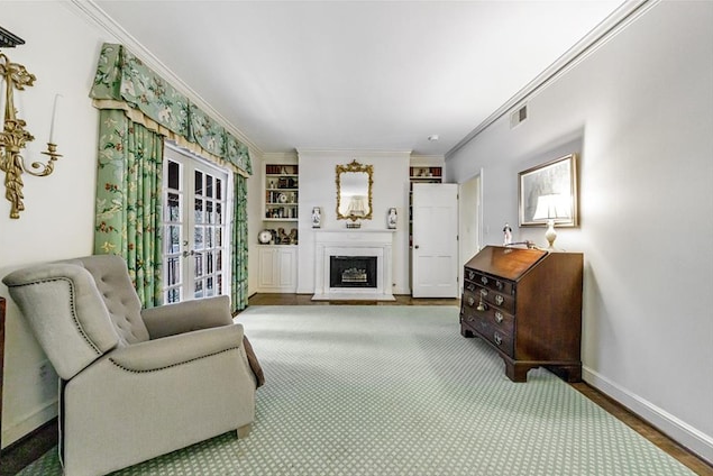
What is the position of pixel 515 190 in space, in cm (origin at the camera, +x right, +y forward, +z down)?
(173, 333, -52)

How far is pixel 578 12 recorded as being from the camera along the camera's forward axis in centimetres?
195

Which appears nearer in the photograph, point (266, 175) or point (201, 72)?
point (201, 72)

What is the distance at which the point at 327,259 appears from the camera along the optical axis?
17.9ft

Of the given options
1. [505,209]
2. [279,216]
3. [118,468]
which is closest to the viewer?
[118,468]

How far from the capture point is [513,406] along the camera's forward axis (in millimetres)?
1971

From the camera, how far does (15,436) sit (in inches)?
59.9

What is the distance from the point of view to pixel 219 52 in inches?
94.6

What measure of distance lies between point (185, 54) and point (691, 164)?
11.1 feet

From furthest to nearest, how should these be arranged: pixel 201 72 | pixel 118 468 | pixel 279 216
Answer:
pixel 279 216, pixel 201 72, pixel 118 468

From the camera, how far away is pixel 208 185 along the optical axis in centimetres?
381

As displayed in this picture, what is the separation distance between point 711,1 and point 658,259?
4.29 ft

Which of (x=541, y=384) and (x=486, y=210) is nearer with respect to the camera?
(x=541, y=384)

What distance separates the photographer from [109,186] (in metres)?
2.03

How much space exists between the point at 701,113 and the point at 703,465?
1.72 meters

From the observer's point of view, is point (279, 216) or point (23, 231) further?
point (279, 216)

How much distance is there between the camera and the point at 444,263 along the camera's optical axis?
17.5ft

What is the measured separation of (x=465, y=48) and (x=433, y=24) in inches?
16.4

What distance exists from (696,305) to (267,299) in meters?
4.82

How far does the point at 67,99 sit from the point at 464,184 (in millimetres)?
4912

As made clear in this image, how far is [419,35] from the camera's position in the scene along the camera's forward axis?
7.18 ft

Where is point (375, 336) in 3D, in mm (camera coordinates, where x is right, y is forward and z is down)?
(206, 3344, 1074)

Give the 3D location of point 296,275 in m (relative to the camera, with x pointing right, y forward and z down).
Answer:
(-1.09, 5.61, 0.69)
